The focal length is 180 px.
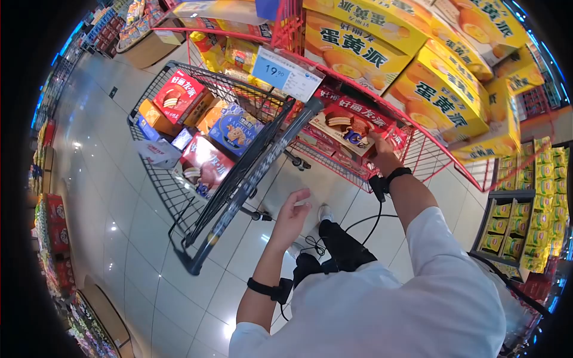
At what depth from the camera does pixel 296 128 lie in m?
0.362

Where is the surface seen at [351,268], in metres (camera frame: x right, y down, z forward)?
(0.159, 0.276, 0.546)

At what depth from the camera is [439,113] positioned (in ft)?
1.071

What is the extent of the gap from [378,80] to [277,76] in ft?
0.770

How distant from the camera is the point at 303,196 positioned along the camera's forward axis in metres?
0.466

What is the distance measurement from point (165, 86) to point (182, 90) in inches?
5.37

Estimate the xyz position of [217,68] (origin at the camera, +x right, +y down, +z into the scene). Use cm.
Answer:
(-45.5, -62.2, 75.2)

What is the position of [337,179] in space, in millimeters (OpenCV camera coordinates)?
(242, -41, 1277)

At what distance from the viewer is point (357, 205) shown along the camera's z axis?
4.163 feet

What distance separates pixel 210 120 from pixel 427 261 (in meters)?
0.956

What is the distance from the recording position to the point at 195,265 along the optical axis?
343mm

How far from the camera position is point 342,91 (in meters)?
0.770

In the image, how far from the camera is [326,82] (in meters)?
0.781

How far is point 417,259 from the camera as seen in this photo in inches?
9.57

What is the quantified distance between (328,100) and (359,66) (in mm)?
429

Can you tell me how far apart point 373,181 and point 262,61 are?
39.4cm

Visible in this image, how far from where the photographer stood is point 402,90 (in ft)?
1.133

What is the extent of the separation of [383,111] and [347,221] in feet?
2.843
